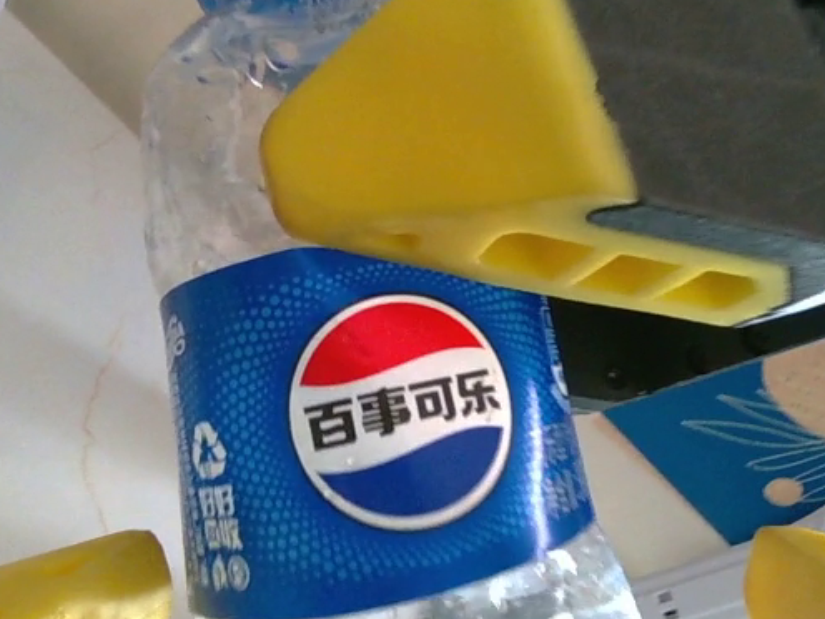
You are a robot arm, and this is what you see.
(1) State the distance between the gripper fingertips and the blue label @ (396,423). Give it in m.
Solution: I estimate 0.031m.
